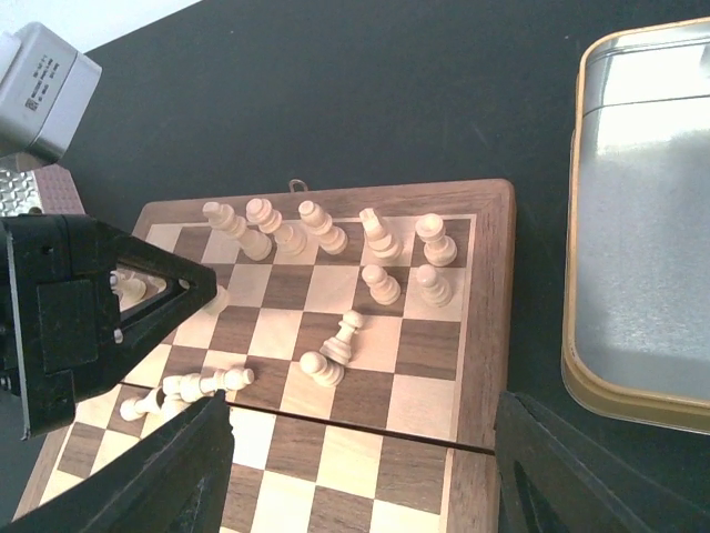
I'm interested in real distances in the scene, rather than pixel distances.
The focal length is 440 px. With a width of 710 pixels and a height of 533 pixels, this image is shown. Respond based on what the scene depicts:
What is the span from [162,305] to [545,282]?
196 millimetres

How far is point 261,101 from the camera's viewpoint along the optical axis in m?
0.401

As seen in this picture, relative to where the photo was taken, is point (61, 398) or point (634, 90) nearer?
point (61, 398)

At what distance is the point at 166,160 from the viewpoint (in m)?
0.418

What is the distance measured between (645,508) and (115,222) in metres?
0.444

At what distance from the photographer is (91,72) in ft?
0.510

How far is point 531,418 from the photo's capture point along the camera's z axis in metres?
0.076

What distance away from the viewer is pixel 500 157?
0.279 metres

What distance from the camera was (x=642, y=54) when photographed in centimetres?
22.5

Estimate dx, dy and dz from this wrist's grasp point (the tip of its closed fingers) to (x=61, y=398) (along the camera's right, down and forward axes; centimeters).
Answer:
(-9.0, 0.6, 3.4)

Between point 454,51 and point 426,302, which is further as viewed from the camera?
point 454,51

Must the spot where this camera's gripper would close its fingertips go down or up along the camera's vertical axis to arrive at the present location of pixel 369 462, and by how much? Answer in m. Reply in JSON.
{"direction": "down", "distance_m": 0.059}

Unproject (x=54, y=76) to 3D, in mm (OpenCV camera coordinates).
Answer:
(-100, -65, 145)

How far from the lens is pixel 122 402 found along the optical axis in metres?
0.279

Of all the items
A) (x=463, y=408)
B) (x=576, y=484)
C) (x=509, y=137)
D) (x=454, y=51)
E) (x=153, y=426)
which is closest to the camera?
(x=576, y=484)

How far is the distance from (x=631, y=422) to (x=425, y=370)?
9.5 cm

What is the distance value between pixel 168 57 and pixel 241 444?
18.39 inches

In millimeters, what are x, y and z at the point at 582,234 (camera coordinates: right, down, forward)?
(128, -18, 237)

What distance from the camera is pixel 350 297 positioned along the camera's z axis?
9.79 inches

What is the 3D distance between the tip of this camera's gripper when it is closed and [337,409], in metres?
0.134

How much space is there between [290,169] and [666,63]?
24.8cm

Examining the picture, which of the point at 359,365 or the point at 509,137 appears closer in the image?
the point at 359,365

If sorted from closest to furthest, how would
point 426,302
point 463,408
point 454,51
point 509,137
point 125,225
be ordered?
1. point 463,408
2. point 426,302
3. point 509,137
4. point 454,51
5. point 125,225

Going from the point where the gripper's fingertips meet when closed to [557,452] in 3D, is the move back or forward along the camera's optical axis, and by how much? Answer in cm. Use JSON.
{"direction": "back", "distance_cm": 2.9}

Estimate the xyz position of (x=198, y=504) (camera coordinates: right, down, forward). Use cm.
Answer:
(-2.9, 4.5, 8.1)

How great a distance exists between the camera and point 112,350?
0.516ft

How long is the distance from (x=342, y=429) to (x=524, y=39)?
0.296 m
